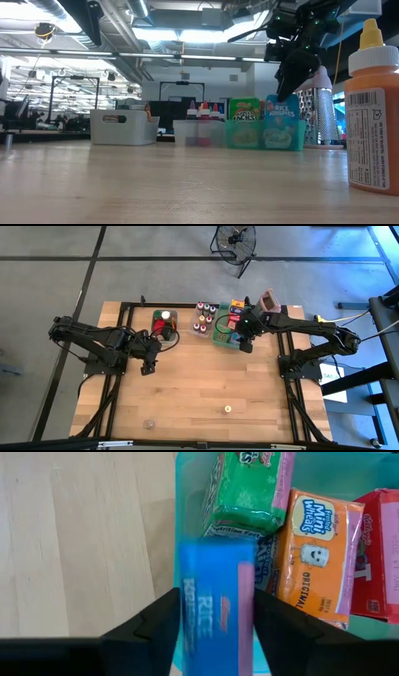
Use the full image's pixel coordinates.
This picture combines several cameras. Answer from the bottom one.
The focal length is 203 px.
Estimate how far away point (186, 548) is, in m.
0.096
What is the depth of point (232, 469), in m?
0.103
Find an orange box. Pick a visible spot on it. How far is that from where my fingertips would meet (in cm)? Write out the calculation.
Where the fingertips would meet: pixel (218, 597), depth ≈ 10.9 cm
Orange box: pixel (318, 554), depth ≈ 10.0 cm
Ahead = object depth - fingertip depth = 10.0 - 10.9 = -0.9 cm
Right of the fingertips ≈ 4.9 cm
Down from the fingertips ≈ -2.3 cm
Distance = sqrt(ahead^2 + right^2 + down^2) = sqrt((-0.9)^2 + 4.9^2 + (-2.3)^2) = 5.5 cm
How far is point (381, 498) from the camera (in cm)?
11.2
